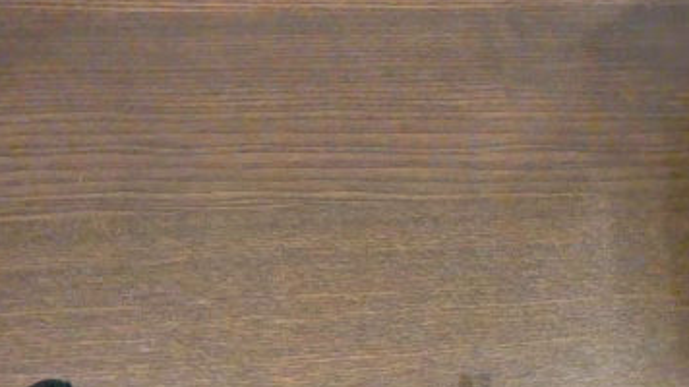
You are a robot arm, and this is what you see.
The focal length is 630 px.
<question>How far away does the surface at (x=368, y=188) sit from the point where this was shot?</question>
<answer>The surface at (x=368, y=188) lies at roughly 0.317 metres from the camera.</answer>
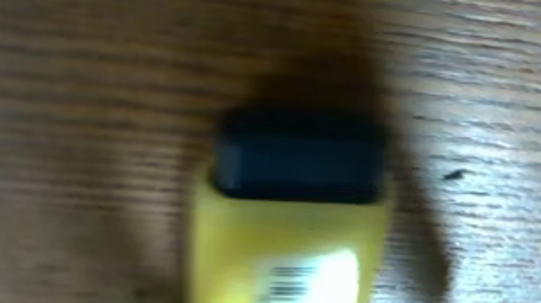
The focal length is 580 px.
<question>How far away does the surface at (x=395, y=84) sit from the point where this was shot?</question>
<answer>The surface at (x=395, y=84) lies at roughly 0.081 metres from the camera.</answer>
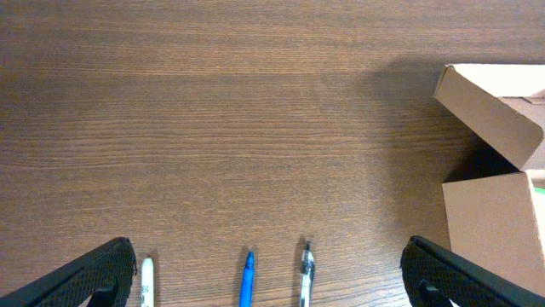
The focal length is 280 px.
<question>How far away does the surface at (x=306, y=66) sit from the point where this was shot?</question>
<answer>The surface at (x=306, y=66) lies at roughly 0.345 metres from the camera.</answer>
